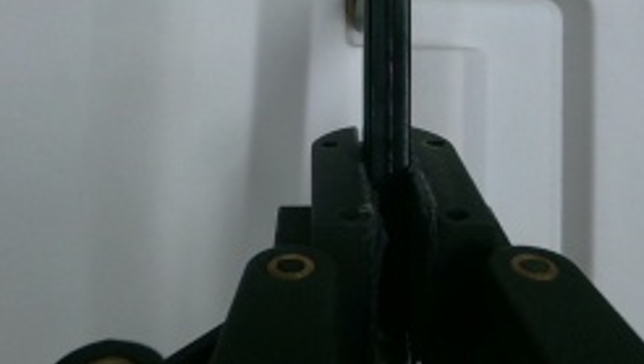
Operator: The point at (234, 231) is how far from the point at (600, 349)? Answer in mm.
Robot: 219 millimeters
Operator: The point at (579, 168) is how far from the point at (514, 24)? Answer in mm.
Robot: 79 millimeters
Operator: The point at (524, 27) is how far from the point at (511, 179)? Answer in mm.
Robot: 76 millimeters
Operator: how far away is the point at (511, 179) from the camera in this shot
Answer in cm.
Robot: 28.0 centimeters
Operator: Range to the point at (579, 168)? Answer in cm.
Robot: 28.2 centimeters
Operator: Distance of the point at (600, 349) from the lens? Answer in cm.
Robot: 6.1 centimeters
